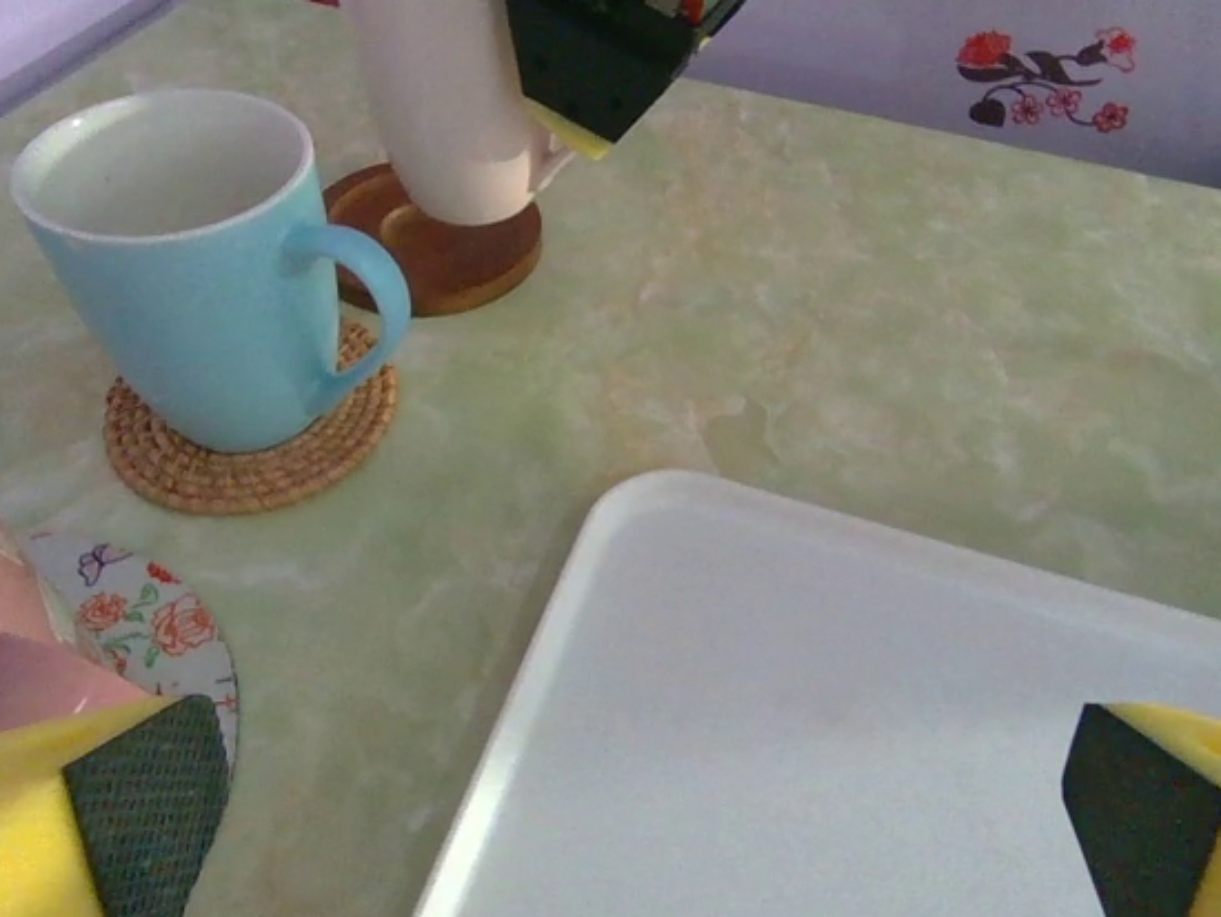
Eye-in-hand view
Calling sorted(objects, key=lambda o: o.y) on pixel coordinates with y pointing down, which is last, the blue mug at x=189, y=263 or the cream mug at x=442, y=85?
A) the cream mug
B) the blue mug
B
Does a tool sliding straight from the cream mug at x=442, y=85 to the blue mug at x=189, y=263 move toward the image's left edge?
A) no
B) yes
B
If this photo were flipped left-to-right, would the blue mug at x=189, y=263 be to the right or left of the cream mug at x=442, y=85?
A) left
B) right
B
